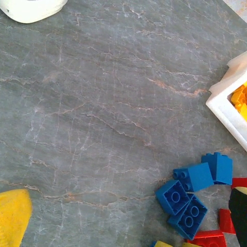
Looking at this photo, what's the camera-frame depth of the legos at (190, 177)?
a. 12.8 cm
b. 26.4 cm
b.

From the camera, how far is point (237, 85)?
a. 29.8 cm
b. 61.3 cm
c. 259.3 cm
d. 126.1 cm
a.

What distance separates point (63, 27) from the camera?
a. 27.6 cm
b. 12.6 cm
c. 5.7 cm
a.

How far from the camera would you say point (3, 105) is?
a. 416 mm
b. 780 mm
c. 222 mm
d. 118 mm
c.

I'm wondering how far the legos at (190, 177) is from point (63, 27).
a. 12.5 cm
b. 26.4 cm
b.

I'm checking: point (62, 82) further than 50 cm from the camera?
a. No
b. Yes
a.

